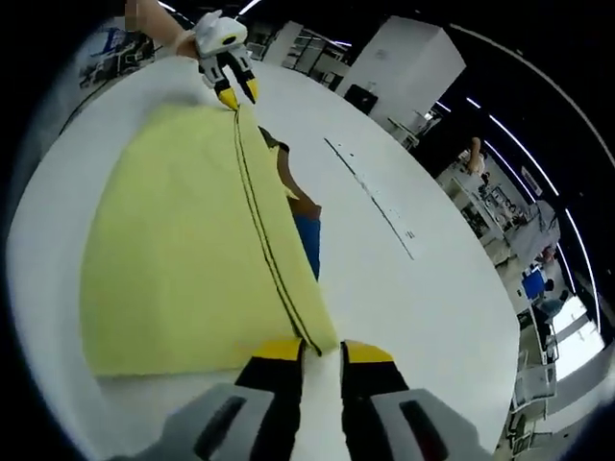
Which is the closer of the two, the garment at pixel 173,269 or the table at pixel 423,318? Should be the garment.
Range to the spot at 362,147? Approximately 464 millimetres.
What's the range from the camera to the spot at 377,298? I'd say 186 millimetres.
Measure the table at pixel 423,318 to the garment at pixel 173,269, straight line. They're about 245 millimetres apart.
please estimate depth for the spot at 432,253 The camera is 311 millimetres from the spot at 432,253.
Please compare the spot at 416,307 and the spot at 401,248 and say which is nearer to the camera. The spot at 416,307 is in front.
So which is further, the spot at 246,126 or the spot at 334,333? the spot at 246,126
